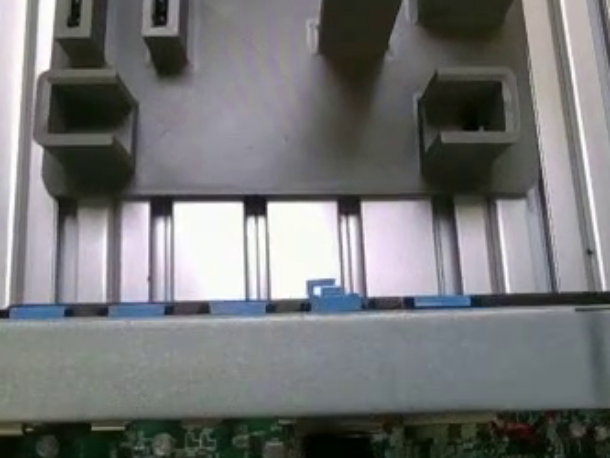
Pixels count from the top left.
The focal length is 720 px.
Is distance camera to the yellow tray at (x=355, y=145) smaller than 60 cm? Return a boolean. Can't see any yellow tray.
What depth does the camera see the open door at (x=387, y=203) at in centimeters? No open door in this image.
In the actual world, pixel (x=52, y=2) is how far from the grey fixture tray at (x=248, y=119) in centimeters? 10.9
